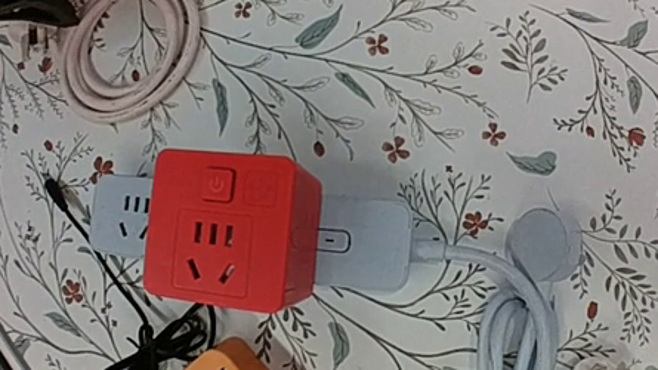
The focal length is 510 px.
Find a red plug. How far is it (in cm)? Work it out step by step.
Location: (235, 218)
Opposite edges: (225, 307), (241, 155)
Apparent size = √((241 - 225)² + (307 - 155)²) = 153 px
Physical size ≈ 5.7 cm
Depth = focal length × physical size / apparent size = 510 × 5.7 / 153 = 19.0 cm
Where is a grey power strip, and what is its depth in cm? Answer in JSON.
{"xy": [363, 233], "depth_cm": 23.8}
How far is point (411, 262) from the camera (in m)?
0.260
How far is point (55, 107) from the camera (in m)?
0.297
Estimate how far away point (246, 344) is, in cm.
25.4
